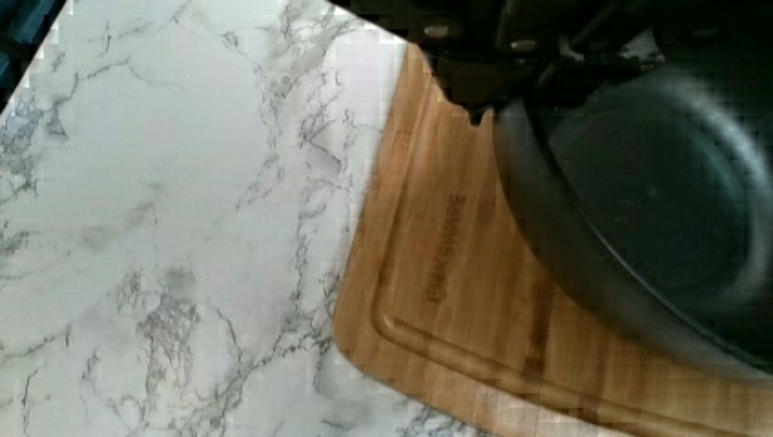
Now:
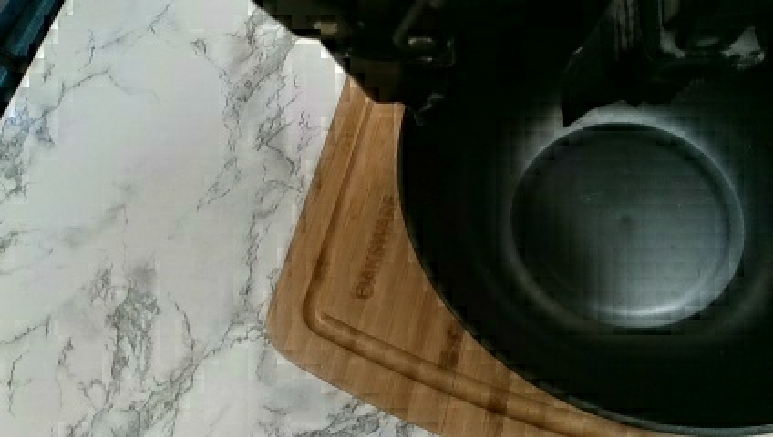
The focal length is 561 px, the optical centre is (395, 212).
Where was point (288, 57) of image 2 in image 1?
[328, 53]
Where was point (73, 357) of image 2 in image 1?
[100, 371]
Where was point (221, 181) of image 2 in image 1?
[262, 179]
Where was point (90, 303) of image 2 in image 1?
[117, 310]
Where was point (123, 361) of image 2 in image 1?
[158, 374]
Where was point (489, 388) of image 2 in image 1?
[578, 396]
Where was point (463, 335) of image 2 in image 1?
[550, 338]
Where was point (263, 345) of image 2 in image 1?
[319, 353]
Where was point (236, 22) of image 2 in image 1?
[268, 16]
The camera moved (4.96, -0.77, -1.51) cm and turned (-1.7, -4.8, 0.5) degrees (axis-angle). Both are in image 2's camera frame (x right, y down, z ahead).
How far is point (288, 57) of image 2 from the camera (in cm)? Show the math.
In image 1: (328, 53)
Lens distortion: small
With the camera's turn undone = (328, 53) rotated by (1.7, 4.8, -0.5) degrees = (373, 36)
Parallax in x = 373 - 288 = 85 px
Pixels from centre = 373 - 395 = -22 px
Depth = (focal length * move right - pixels from centre * move ahead) / parallax = (561 * 4.96 - (-22) * (-1.51)) / 85 = (2782.56 - 33.22) / 85 = 2749.34 / 85 = 32.3 cm
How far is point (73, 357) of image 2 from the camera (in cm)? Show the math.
In image 1: (100, 371)
Lens distortion: small
With the camera's turn undone = (100, 371) rotated by (1.7, 4.8, -0.5) degrees = (161, 350)
Parallax in x = 161 - 73 = 88 px
Pixels from centre = 161 - 395 = -234 px
Depth = (focal length * move right - pixels from centre * move ahead) / parallax = (561 * 4.96 - (-234) * (-1.51)) / 88 = (2782.56 - 353.34) / 88 = 2429.22 / 88 = 27.6 cm
